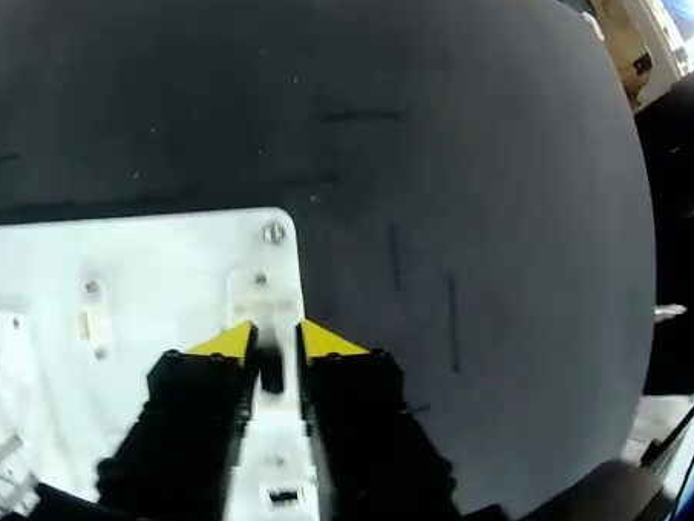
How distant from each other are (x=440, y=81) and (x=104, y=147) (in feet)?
0.633

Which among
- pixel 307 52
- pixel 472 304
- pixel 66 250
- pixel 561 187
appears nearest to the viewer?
pixel 66 250

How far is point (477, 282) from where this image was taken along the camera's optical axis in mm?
173

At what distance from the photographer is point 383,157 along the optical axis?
0.158 m

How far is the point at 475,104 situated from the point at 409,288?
4.79 inches

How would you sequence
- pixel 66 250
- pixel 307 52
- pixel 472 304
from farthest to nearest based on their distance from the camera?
pixel 472 304, pixel 307 52, pixel 66 250

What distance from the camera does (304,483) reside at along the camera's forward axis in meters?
0.139

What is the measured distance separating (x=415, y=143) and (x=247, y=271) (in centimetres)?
10.9

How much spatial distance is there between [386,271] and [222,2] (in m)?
0.179

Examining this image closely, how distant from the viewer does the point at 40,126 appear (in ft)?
0.344

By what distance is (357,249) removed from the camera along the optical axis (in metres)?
0.154

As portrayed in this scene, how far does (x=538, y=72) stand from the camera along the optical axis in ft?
0.661

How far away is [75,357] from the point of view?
111 mm

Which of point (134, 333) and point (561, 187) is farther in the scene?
point (561, 187)

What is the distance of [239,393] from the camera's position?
7.2cm

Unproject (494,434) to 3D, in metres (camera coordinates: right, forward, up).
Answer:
(0.102, 0.180, -0.119)

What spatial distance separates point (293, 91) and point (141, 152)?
8.2 cm

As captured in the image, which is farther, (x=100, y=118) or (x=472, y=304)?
(x=472, y=304)

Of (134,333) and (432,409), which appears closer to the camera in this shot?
(134,333)

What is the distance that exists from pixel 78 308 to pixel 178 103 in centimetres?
11.3

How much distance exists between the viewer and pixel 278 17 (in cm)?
14.3

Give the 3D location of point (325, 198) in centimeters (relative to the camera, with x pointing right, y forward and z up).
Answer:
(-1.0, 14.9, 2.9)

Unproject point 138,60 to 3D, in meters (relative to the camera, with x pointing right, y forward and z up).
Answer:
(-0.108, 0.121, 0.104)
